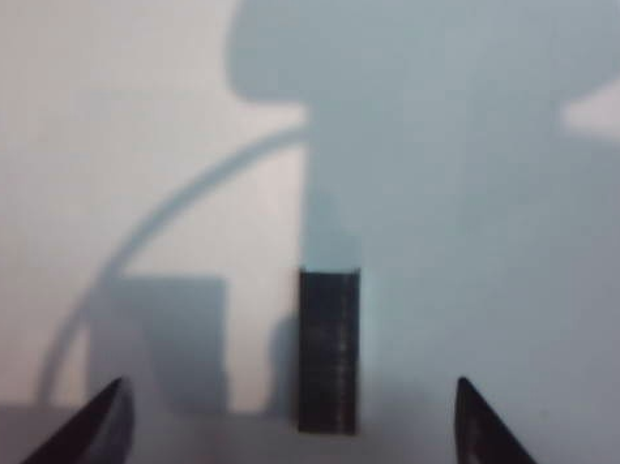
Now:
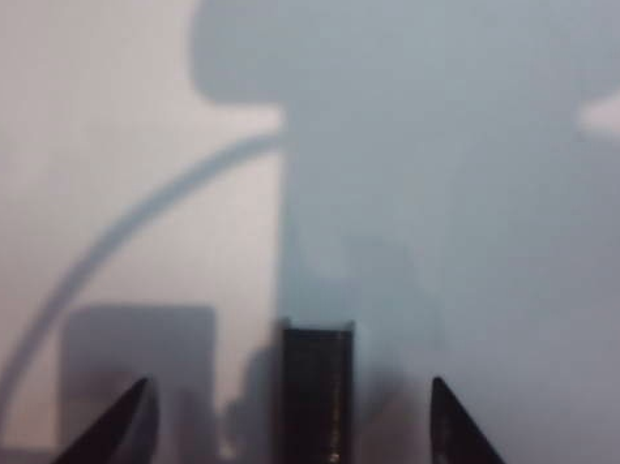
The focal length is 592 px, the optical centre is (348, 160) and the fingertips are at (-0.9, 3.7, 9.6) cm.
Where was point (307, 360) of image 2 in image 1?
[319, 298]
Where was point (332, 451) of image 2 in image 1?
[339, 377]
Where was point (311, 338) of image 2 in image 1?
[322, 279]
